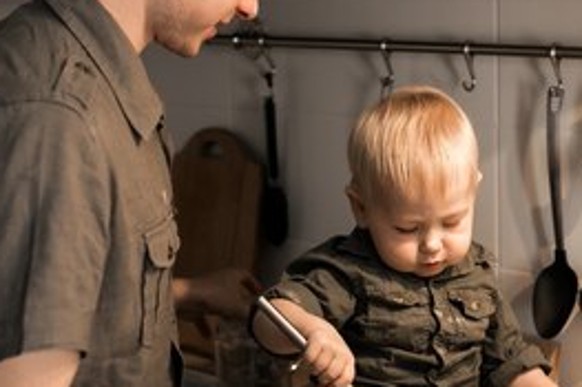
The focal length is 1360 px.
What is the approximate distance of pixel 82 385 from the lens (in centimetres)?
128

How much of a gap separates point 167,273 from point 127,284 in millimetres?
92

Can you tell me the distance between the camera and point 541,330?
1891 millimetres

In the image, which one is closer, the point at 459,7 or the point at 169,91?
the point at 459,7

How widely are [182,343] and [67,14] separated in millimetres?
1021

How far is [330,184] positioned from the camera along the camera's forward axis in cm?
215

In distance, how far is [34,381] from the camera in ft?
3.76

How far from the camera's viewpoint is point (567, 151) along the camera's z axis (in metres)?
1.86

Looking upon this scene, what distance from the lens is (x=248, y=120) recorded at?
224 cm

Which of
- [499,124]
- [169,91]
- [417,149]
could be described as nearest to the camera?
[417,149]

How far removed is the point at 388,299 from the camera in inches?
66.6

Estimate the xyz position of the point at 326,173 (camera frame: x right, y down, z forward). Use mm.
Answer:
(56, -31, 2155)

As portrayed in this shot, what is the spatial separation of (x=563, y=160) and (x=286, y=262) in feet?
1.81

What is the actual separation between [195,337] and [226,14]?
953 millimetres

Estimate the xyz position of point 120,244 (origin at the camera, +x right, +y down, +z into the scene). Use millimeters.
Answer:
(-151, 46, 1246)

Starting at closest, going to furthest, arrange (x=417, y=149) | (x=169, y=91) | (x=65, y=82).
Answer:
(x=65, y=82), (x=417, y=149), (x=169, y=91)

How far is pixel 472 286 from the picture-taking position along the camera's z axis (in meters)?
1.73

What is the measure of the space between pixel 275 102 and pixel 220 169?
14cm

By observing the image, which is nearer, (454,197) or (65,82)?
(65,82)

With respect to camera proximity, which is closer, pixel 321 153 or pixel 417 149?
pixel 417 149

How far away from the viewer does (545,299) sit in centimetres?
187

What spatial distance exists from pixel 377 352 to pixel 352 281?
9 centimetres

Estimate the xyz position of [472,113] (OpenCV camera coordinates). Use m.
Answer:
(0.26, -0.12, 1.96)
